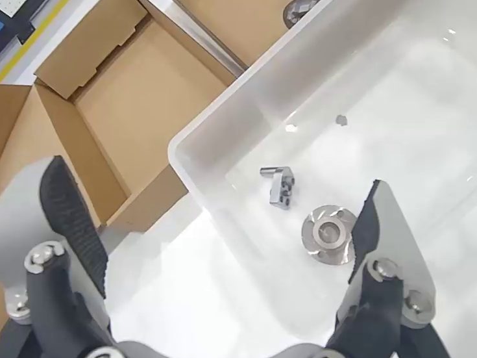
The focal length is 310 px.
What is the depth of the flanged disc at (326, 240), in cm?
28.9
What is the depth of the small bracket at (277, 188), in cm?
31.0
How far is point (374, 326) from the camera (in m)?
0.07
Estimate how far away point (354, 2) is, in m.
0.28
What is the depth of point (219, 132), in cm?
32.4
